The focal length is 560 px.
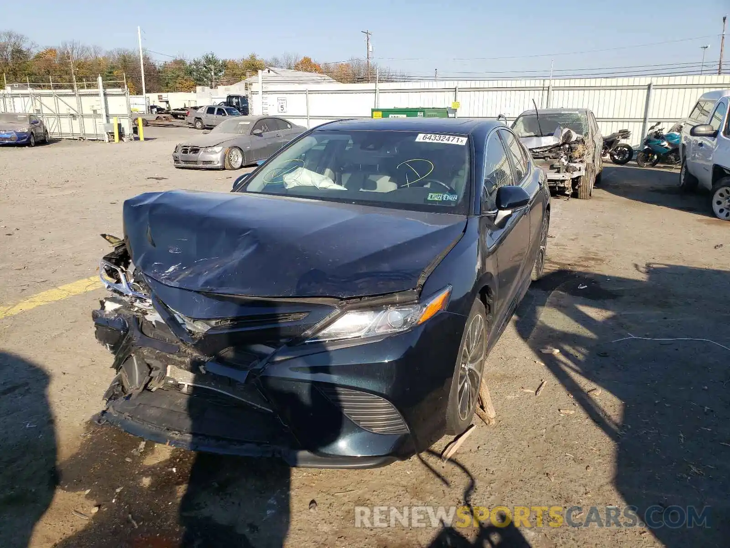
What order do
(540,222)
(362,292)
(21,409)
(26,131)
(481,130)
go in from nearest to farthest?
(362,292)
(21,409)
(481,130)
(540,222)
(26,131)

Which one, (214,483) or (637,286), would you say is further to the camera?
(637,286)

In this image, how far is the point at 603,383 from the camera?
3.72 m

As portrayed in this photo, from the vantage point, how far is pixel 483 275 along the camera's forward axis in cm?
298

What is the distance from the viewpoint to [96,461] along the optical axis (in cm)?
282

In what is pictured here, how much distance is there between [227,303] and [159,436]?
696 mm

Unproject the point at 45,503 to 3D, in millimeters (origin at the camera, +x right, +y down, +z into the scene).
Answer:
(-1456, 1048, 2537)

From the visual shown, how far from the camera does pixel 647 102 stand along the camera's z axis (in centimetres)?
1978

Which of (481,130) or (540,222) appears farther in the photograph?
(540,222)

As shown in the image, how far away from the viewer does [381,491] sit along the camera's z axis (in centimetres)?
267

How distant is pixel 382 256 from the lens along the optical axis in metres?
2.58

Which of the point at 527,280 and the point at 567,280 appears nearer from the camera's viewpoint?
the point at 527,280

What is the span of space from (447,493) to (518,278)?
6.33ft

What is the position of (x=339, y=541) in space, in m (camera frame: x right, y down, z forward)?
(-0.11, 1.14, 2.37)

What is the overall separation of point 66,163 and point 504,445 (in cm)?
1685

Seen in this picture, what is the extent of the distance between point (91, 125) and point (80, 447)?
25.4 metres

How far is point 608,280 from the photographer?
5965 millimetres

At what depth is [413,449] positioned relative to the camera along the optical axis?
245cm

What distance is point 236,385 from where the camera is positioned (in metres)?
2.34

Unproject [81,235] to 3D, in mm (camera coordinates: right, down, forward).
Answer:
(-3812, -519, 7488)

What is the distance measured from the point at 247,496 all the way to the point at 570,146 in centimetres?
1036

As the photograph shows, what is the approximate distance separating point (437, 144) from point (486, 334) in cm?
145

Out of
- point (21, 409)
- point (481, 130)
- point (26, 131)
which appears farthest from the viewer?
point (26, 131)
